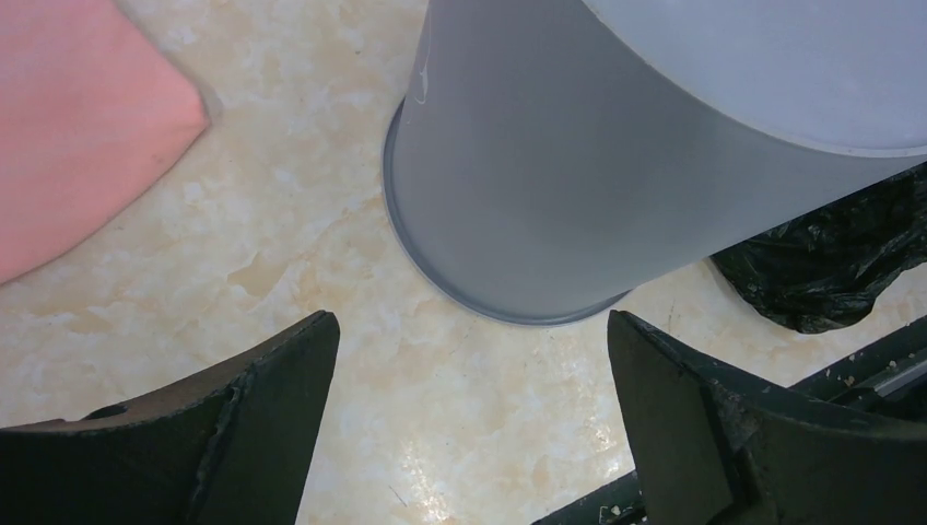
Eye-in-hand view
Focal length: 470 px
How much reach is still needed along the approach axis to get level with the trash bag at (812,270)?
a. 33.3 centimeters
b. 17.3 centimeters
b.

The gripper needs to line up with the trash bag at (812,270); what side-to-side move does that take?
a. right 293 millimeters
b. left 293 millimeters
a.

